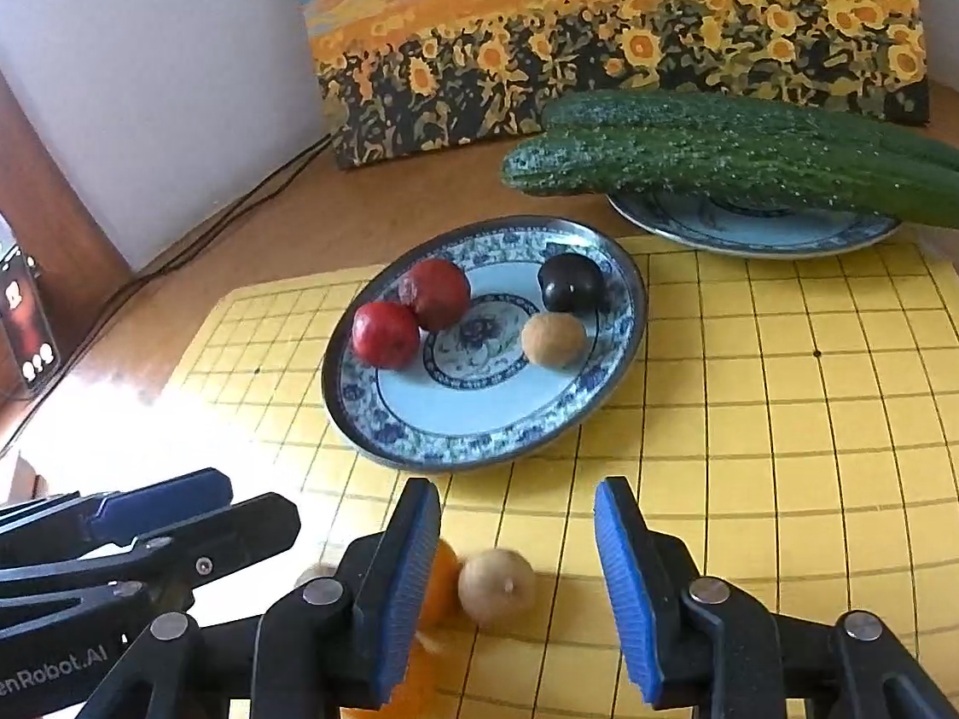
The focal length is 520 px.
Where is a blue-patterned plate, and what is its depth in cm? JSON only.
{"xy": [473, 402], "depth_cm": 21.2}
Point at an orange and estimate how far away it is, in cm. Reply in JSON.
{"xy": [412, 694], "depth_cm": 12.5}
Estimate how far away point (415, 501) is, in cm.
10.6
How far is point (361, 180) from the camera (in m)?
0.416
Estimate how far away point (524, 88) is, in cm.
35.6
